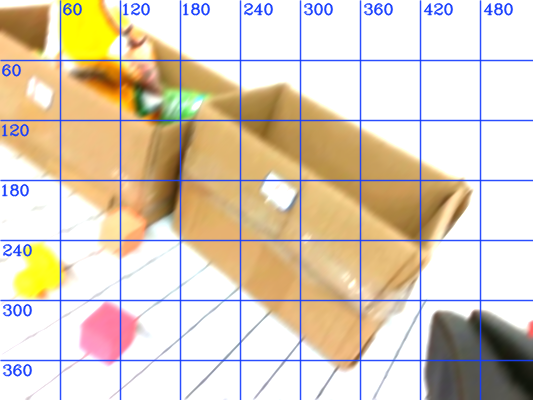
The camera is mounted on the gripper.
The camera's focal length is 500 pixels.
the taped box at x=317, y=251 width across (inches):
11.0
